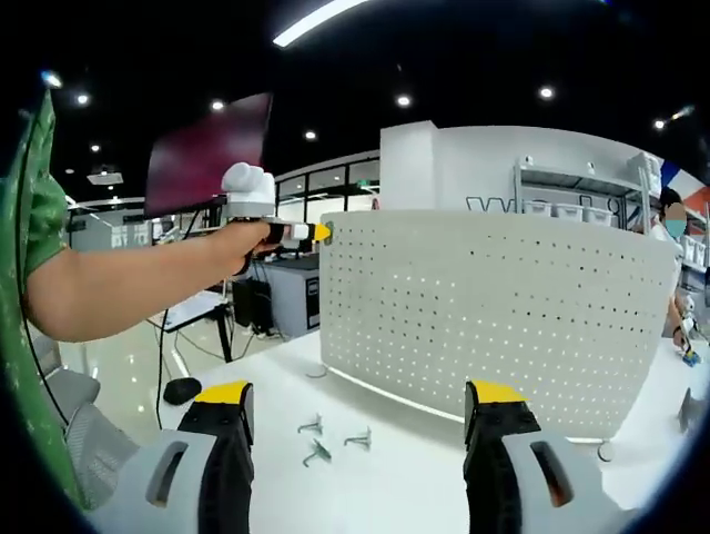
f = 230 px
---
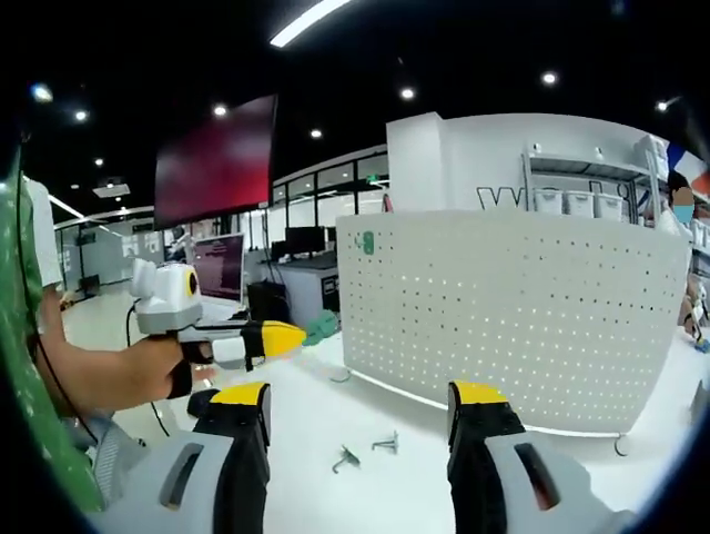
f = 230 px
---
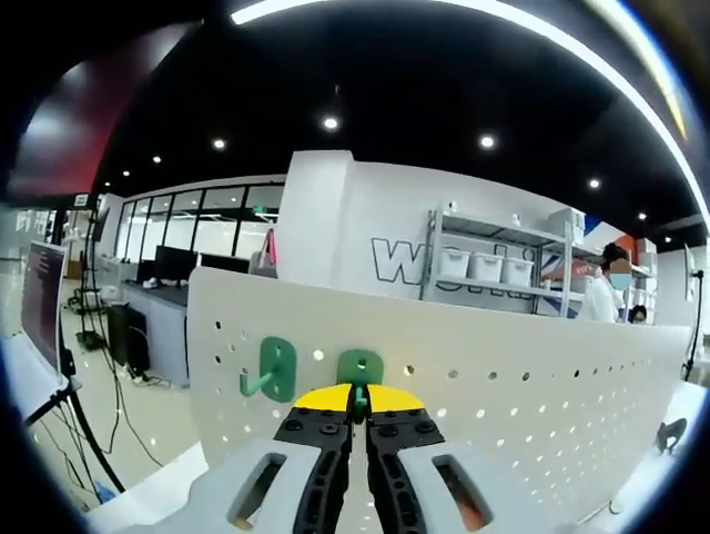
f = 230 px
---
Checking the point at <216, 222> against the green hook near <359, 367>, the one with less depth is the green hook near <359, 367>.
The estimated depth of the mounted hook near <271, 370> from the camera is 13.0 cm.
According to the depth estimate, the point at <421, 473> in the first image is 24.4 cm from the camera.
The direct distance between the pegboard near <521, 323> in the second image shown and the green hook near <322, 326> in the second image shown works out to 29.1 cm.
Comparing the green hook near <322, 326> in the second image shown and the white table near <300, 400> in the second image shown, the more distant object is the white table.
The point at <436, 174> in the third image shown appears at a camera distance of 251.0 cm.
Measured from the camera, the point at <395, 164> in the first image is 264.7 cm away.
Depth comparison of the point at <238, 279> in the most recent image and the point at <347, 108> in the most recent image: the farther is the point at <347, 108> in the most recent image.
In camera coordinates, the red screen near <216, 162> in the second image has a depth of 56.6 cm.
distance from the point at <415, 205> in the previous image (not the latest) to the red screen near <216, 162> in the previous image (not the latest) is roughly 236.7 cm
